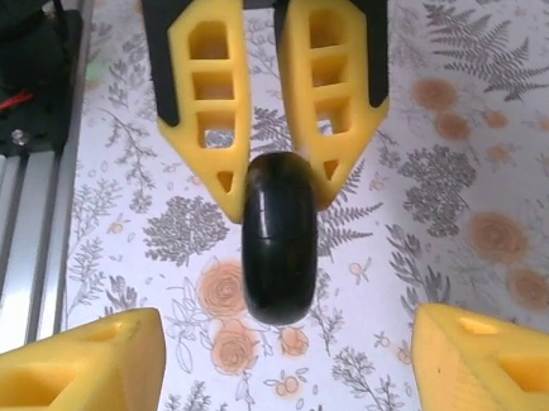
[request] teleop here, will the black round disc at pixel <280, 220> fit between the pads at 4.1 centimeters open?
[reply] Yes.
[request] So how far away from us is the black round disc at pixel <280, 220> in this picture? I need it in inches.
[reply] Somewhere near 4.9 inches.
